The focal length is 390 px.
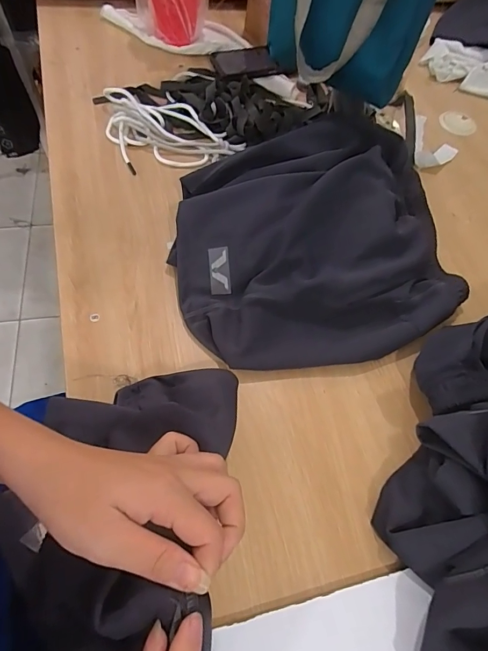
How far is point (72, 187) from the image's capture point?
57.1 centimetres

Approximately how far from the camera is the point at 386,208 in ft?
1.624

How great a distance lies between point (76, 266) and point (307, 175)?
315 millimetres

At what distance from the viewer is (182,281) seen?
0.494 meters

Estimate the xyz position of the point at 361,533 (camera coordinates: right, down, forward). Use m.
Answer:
(0.116, 0.204, 0.387)

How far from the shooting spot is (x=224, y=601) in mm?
354

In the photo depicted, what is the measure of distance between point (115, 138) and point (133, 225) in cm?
17.9

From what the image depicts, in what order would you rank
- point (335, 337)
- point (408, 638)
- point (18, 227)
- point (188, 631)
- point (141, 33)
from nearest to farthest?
point (188, 631) → point (408, 638) → point (335, 337) → point (141, 33) → point (18, 227)

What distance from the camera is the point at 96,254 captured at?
0.524 m

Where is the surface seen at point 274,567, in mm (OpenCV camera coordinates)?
(29, 226, 369)

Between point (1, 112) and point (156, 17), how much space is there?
2.010ft

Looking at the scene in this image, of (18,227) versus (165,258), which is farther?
(18,227)

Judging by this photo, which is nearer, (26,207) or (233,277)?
(233,277)

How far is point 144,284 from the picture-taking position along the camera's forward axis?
0.506 metres

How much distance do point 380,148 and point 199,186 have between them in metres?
0.267

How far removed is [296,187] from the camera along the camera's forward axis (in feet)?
1.579

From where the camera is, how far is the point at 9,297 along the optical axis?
1326 millimetres

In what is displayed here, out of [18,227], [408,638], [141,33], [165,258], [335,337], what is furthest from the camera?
[18,227]

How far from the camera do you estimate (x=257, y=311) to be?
47.3 centimetres

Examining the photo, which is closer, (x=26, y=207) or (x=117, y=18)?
(x=117, y=18)

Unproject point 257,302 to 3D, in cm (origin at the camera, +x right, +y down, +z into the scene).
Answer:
(1.6, -2.7, 47.0)

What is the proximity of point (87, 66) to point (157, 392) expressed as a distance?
668 mm

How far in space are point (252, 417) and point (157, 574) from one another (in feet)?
0.731
